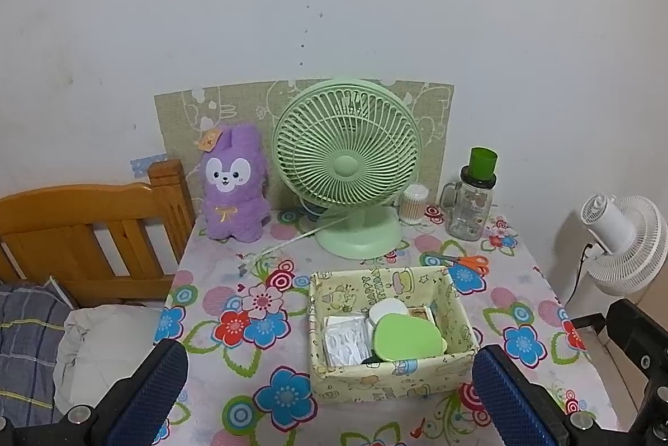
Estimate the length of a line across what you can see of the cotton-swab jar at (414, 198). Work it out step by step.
Physical size ≈ 9.1 cm
Edge pixels: (403, 222), (422, 184)
Apparent size = √((422 - 403)² + (222 - 184)²) = 42 px
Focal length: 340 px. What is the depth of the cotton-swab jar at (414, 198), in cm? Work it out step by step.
Distance from the camera = focal length · physical size / apparent size = 340 · 9.1 / 42 = 73.7 cm
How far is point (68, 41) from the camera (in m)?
0.454
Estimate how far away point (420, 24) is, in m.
0.527
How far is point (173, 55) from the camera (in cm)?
52.6
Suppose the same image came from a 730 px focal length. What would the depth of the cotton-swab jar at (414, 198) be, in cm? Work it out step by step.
Distance from the camera = focal length · physical size / apparent size = 730 · 9.1 / 42 = 158.2 cm
